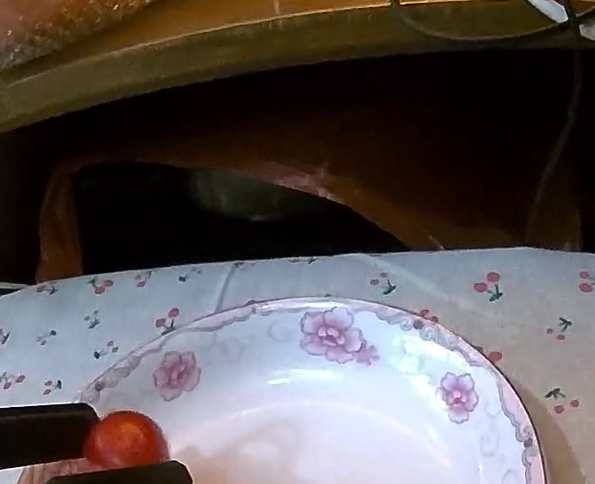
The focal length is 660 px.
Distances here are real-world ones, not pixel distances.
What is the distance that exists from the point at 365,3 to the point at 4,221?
0.906 feet

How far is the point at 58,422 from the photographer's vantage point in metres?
0.190

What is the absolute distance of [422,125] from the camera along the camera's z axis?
1.271 ft

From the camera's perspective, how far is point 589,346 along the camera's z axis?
24.9 centimetres

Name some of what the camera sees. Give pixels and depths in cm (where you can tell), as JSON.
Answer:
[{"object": "curved wooden shelf", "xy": [282, 20], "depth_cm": 27.2}, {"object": "clear glass dish", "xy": [41, 18]}]

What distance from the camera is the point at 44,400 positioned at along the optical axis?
0.987 ft

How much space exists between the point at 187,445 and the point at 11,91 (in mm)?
195

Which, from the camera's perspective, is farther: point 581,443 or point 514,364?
point 514,364

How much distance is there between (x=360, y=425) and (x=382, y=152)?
0.182 m

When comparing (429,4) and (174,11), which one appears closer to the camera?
(429,4)

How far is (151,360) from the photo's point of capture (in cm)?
25.7

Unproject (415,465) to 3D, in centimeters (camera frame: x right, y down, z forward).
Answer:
(4.0, 7.5, 21.0)

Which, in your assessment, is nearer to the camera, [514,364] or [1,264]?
[514,364]

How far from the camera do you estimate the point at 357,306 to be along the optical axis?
9.81 inches

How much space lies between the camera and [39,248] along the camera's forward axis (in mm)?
434

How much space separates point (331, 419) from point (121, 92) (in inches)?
7.09

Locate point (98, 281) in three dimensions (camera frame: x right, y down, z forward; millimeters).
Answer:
(-117, 19, 375)

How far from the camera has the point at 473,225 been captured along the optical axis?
37.3 cm
